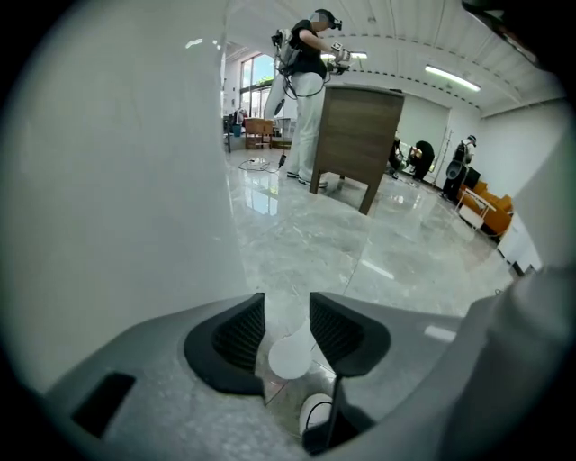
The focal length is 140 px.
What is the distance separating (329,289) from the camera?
1.360ft

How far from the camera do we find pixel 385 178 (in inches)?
80.99

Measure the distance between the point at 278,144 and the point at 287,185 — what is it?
3.172 m

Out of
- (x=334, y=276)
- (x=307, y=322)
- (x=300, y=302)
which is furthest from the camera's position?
(x=334, y=276)

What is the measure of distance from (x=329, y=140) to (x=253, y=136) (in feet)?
10.047

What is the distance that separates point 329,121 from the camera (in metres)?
0.716

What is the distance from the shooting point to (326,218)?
769 millimetres

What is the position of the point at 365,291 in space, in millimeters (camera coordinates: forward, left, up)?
(412, -268, -227)

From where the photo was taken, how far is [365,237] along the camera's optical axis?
2.159 ft

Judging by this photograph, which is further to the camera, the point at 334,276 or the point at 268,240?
the point at 268,240

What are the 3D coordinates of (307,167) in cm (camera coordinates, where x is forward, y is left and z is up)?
(109.8, -15.6, 50.9)

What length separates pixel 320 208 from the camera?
2.833ft

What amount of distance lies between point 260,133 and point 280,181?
2.618m

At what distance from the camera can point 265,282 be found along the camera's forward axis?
16.61 inches

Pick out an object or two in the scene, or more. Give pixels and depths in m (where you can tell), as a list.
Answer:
- small clear bottle [290,358]
- wooden cabinet [360,134]: 0.652 m

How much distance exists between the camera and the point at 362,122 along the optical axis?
612mm

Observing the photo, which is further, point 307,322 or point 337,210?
point 337,210

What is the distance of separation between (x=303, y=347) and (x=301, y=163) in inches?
46.84
